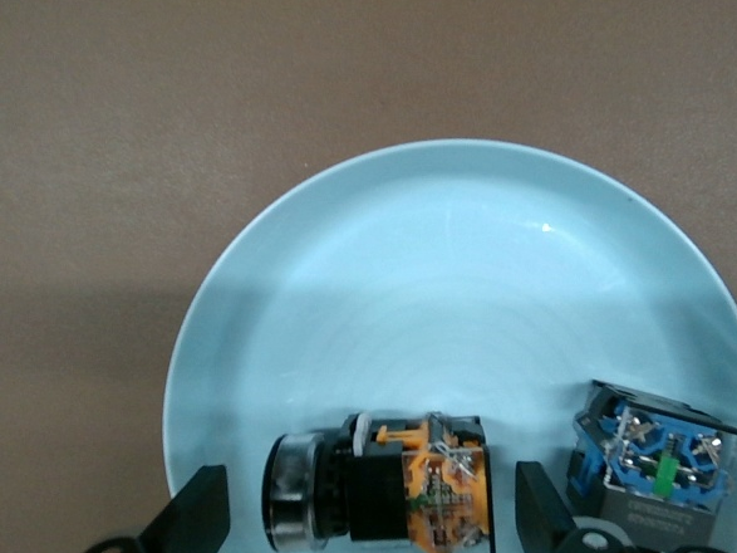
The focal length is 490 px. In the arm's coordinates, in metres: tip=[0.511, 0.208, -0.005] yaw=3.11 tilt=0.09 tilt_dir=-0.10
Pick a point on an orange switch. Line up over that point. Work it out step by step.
Orange switch: at (383, 497)
Spot straight below the gripper: (375, 473)
Gap right in the image ~ 0.006 m
Gap up in the image ~ 0.005 m (as if seen from straight overhead; perspective puts the point's pixel below the landing spot)
Image right, in the arm's axes = (cos(yaw), sin(yaw)) = (cos(3.11), sin(3.11)) = (-1.000, 0.032)
Image up, in the arm's axes = (-sin(yaw), cos(yaw)) = (-0.032, -1.000)
Move = gap right * image right + gap up * image up = 0.006 * (-1.000, 0.032) + 0.005 * (-0.032, -1.000) = (-0.006, -0.005) m
New position = tip + move = (0.511, 0.208) + (-0.006, -0.005) = (0.505, 0.203) m
Length of the move = sqrt((-0.006)**2 + (-0.005)**2) = 0.008 m
Lined up before moving (within 0.02 m)? 0.008 < 0.02, so yes
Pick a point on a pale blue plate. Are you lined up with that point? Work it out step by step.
Pale blue plate: at (465, 251)
Spot straight below the gripper: (375, 473)
Gap right in the image ~ 0.031 m
Gap up in the image ~ 0.074 m
Image right, in the arm's axes = (cos(yaw), sin(yaw)) = (cos(3.11), sin(3.11)) = (-1.000, 0.032)
Image up, in the arm's axes = (-sin(yaw), cos(yaw)) = (-0.032, -1.000)
Move = gap right * image right + gap up * image up = 0.031 * (-1.000, 0.032) + 0.074 * (-0.032, -1.000) = (-0.033, -0.073) m
New position = tip + move = (0.511, 0.208) + (-0.033, -0.073) = (0.478, 0.135) m
Length of the move = sqrt((-0.033)**2 + (-0.073)**2) = 0.080 m
Lined up (within 0.02 m)? 0.080 >= 0.02, so no
